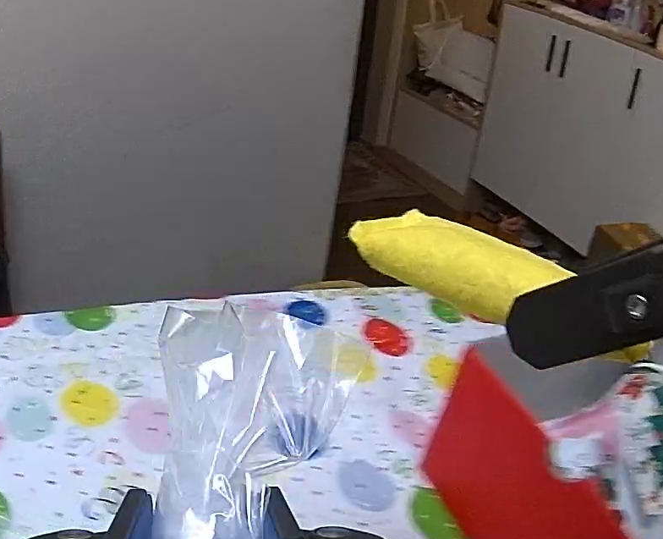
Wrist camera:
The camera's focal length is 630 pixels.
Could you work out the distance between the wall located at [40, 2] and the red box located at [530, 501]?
Best guess: 1.041 meters.
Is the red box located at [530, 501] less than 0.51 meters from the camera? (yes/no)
yes
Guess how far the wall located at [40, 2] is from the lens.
The wall located at [40, 2] sits about 0.940 meters away.
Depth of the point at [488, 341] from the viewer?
0.395 meters from the camera.
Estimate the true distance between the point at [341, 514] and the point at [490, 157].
Close to 2.473 meters.
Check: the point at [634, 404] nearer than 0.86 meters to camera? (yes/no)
yes
